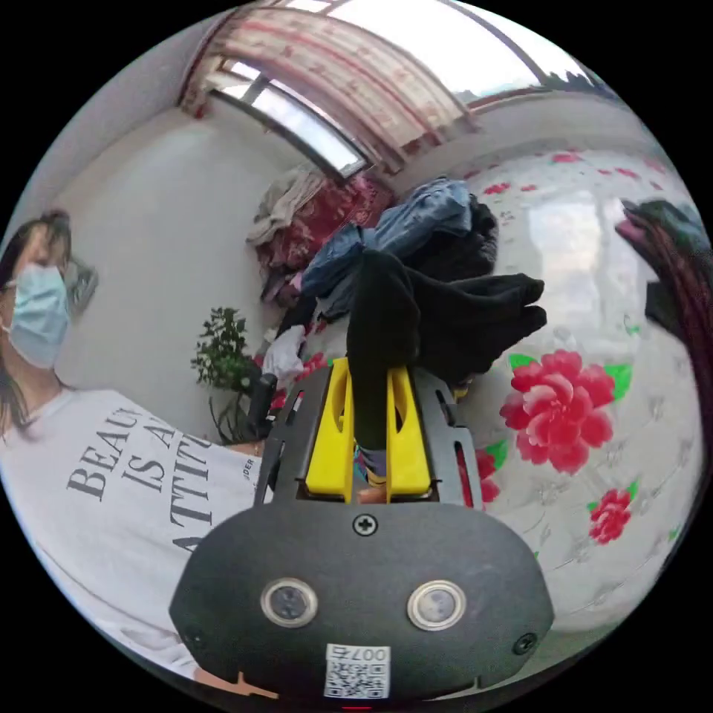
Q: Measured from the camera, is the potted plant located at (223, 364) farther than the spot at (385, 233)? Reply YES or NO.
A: YES.
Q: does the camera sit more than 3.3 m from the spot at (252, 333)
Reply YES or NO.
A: NO.
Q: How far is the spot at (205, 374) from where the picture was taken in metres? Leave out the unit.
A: 1.007
